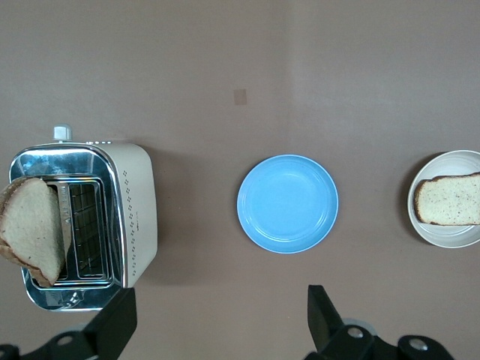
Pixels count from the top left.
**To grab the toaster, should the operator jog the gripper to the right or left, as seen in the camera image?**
left

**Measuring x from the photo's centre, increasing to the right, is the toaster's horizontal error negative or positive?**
negative

